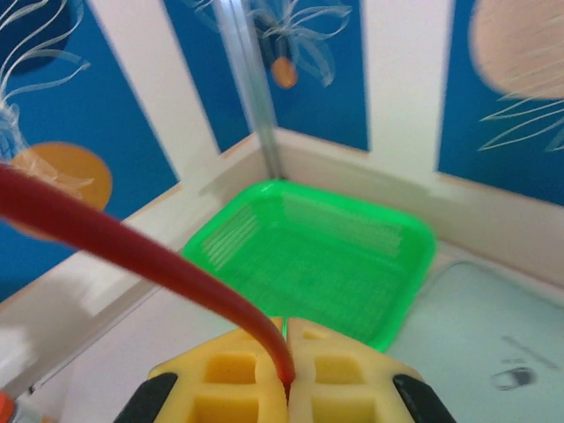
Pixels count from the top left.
| more distant of the spot at (486, 149) / the spot at (309, 257) | spot at (309, 257) |
| more distant of the spot at (330, 256) / the spot at (401, 74) | spot at (330, 256) |
| more distant of the spot at (449, 33) / the spot at (191, 124) | spot at (191, 124) |
| camera range to the spot at (424, 364) (m) | 0.387 |
| range the spot at (330, 256) to the spot at (449, 33) (m) | 0.389 |
